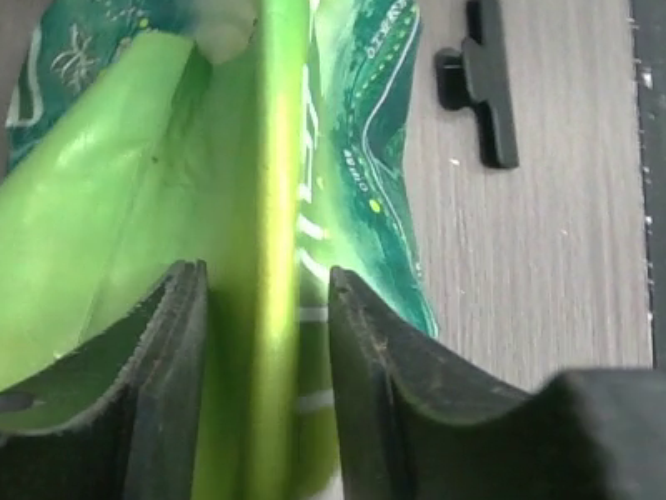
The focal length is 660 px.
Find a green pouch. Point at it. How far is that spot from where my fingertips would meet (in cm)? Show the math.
Where the fingertips would meet: pixel (266, 280), depth ~ 14.9 cm
Green pouch: pixel (210, 104), depth ~ 17.8 cm
Ahead = object depth - fingertip depth = 17.8 - 14.9 = 2.9 cm
Right of the fingertips ~ -1.6 cm
Down from the fingertips ~ -4.4 cm
Straight-line distance = sqrt(ahead**2 + right**2 + down**2) = sqrt(2.9**2 + (-1.6)**2 + (-4.4)**2) = 5.5 cm
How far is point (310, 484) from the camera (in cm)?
12.9
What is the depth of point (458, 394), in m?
0.076
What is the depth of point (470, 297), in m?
0.346
